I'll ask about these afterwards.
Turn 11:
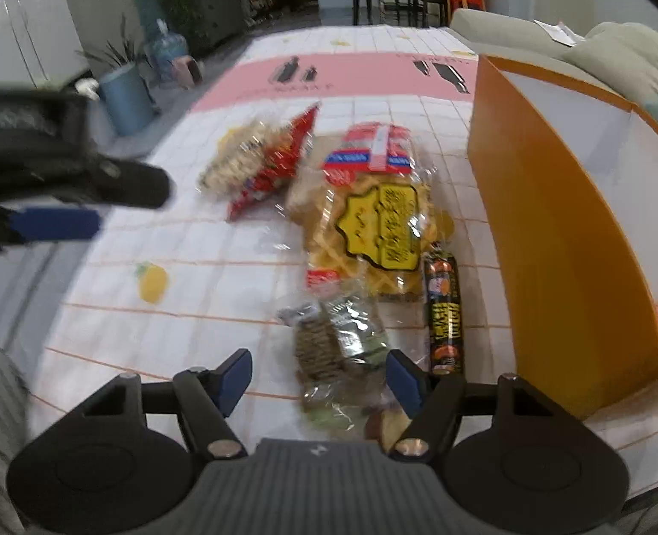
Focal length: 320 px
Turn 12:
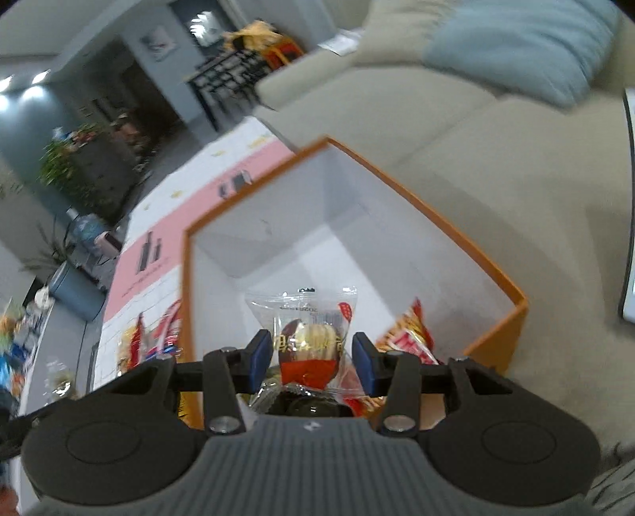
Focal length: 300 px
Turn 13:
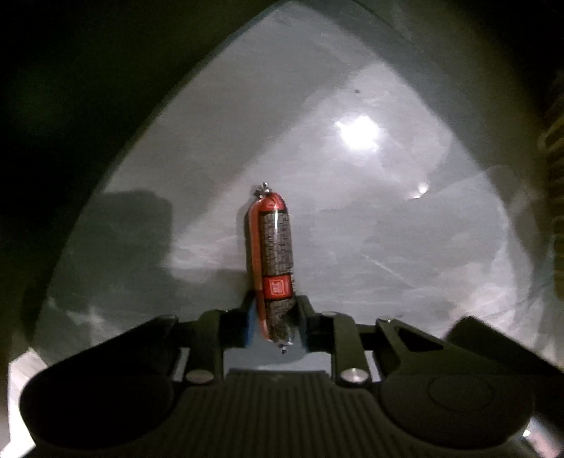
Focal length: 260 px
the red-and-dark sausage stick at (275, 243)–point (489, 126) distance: 15.5 centimeters
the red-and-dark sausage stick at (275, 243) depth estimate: 11.8 centimeters
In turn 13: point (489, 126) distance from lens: 11.7 centimeters
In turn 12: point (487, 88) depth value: 42.9 centimeters
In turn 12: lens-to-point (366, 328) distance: 27.4 centimeters
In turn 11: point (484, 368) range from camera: 16.6 centimeters
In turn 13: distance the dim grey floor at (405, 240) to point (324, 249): 4.5 centimeters
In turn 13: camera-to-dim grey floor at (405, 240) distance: 12.8 centimeters
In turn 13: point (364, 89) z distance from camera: 11.8 centimeters
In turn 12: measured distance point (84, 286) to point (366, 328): 196.5 centimeters
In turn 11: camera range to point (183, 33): 208.0 centimeters
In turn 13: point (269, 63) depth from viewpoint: 11.6 centimeters
